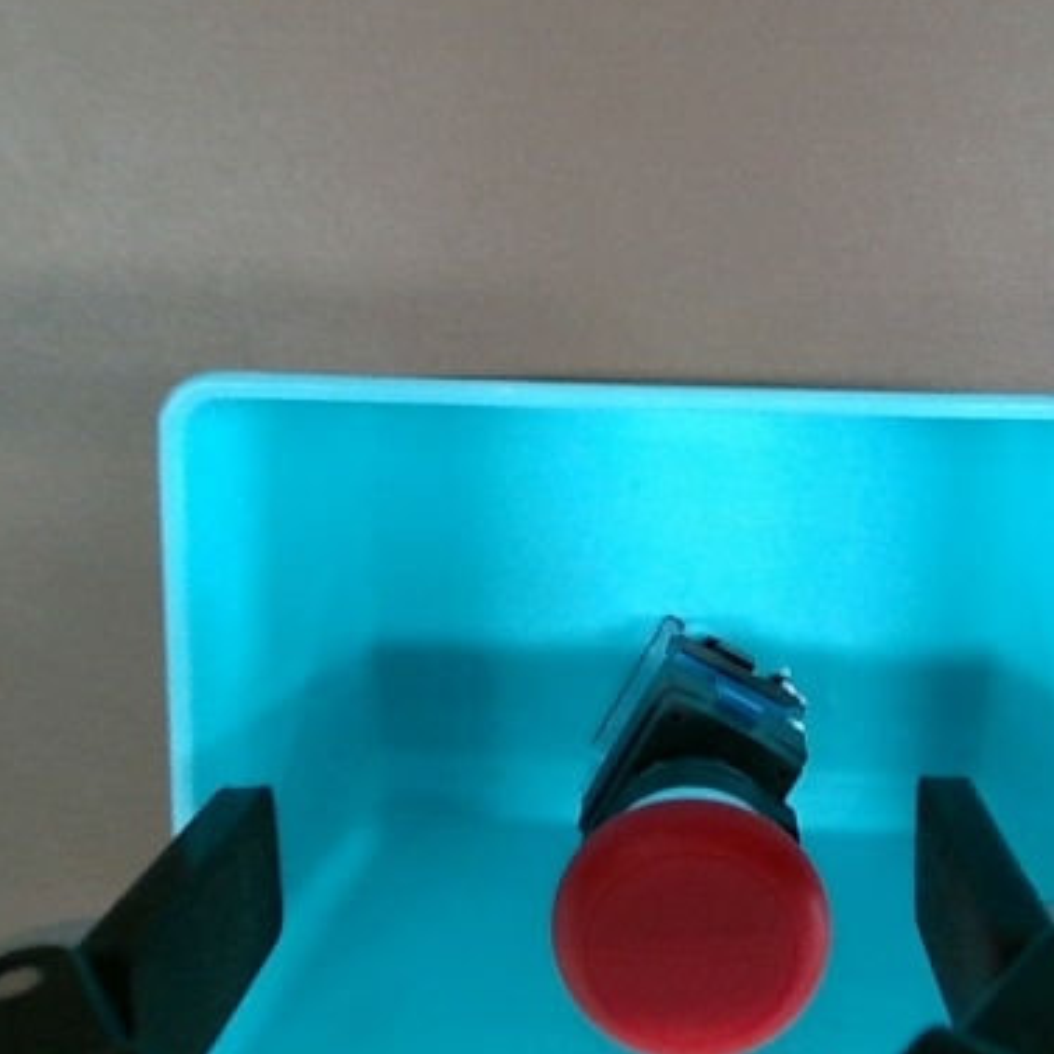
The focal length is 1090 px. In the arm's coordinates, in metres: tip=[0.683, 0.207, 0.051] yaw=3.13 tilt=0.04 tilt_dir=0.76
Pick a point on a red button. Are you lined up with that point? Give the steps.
Red button: pixel (694, 940)
Where the gripper would land: (603, 807)
Error right in the picture ~ 0.014 m
Error up in the picture ~ -0.010 m
Picture right, in the arm's axes = (cos(yaw), sin(yaw)) = (cos(3.13), sin(3.13)) = (-1.000, 0.012)
Picture up, in the arm's axes = (-sin(yaw), cos(yaw)) = (-0.012, -1.000)
Move = error right * picture right + error up * picture up = 0.014 * (-1.000, 0.012) + (-0.010) * (-0.012, -1.000) = (-0.014, 0.010) m
Target = tip + move = (0.683, 0.207) + (-0.014, 0.010) = (0.669, 0.217) m
Distance to move = sqrt((-0.014)**2 + 0.010**2) = 0.017 m
Lined up (within 0.02 m)? 0.017 < 0.02, so yes
